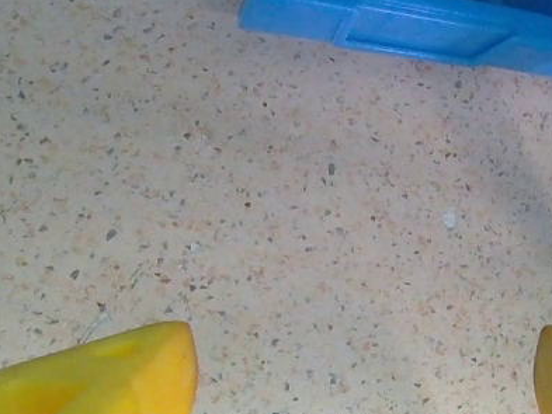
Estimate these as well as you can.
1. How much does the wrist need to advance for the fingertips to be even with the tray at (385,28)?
Projected onto the approach axis, the distance from the fingertips to the tray at (385,28) comes to 16.1 cm.
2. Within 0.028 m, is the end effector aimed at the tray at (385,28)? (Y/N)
Y
